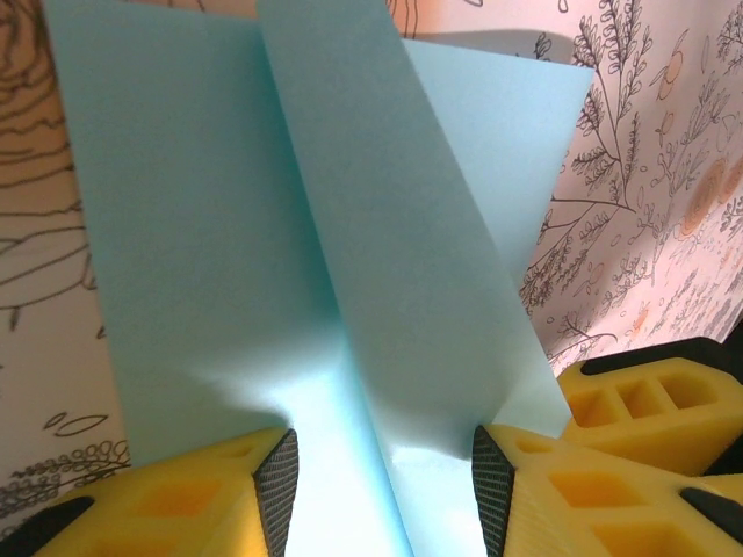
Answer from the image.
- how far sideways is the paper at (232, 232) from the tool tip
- Left by 0.9 inches.
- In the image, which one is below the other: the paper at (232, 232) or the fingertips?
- The fingertips.
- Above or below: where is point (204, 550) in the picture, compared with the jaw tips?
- Below.
